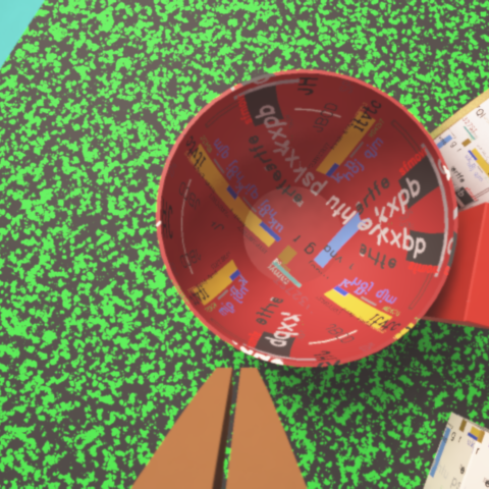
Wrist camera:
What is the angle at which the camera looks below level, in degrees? 82 deg
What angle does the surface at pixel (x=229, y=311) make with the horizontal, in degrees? 65 deg
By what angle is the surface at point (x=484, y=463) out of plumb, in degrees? 90 deg
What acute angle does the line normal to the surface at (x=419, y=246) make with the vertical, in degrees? 71 deg
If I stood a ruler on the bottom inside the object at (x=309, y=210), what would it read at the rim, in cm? 8.0 cm
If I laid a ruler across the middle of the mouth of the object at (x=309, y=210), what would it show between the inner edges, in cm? 15.3 cm
